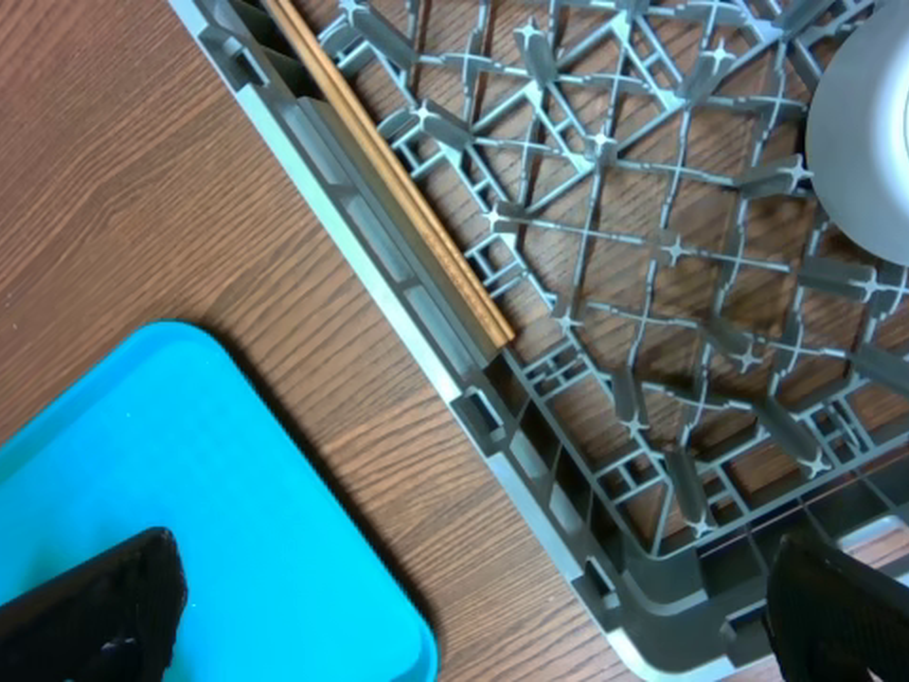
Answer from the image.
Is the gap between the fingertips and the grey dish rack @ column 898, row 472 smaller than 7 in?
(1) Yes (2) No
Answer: (2) No
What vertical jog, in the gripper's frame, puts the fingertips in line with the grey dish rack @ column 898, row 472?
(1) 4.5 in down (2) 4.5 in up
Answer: (1) 4.5 in down
